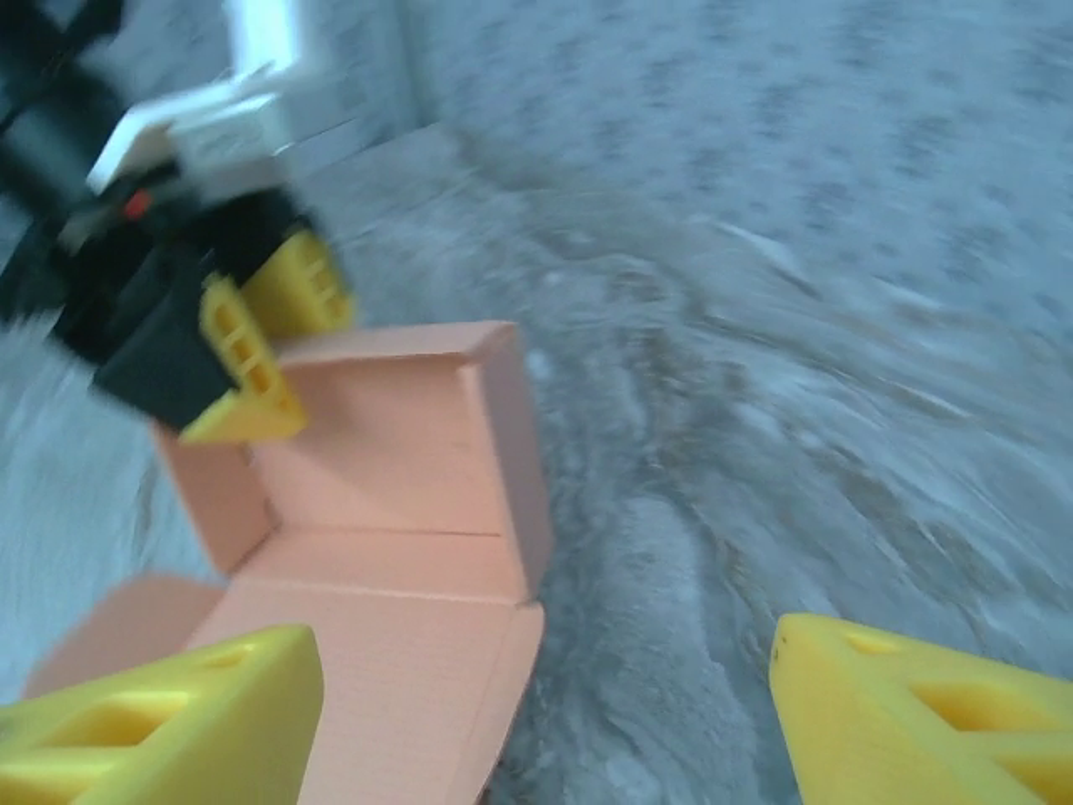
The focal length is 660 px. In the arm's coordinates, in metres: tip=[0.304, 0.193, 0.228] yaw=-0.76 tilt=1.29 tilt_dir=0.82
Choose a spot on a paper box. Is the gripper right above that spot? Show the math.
Paper box: at (394, 453)
Spot straight below the gripper: below the picture
Gap right in the picture ≈ -0.068 m
Gap up in the picture ≈ 0.150 m
Picture right, in the arm's axes = (cos(yaw), sin(yaw)) = (cos(-0.76), sin(-0.76)) = (0.725, -0.689)
Picture up, in the arm's axes = (-sin(yaw), cos(yaw)) = (0.689, 0.725)
Move = gap right * picture right + gap up * picture up = -0.068 * (0.725, -0.689) + 0.150 * (0.689, 0.725) = (0.054, 0.156) m
New position = tip + move = (0.304, 0.193) + (0.054, 0.156) = (0.358, 0.349) m
Length of the move = sqrt(0.054^2 + 0.156^2) = 0.165 m
Lined up (within 0.02 m)? 0.165 >= 0.02, so no
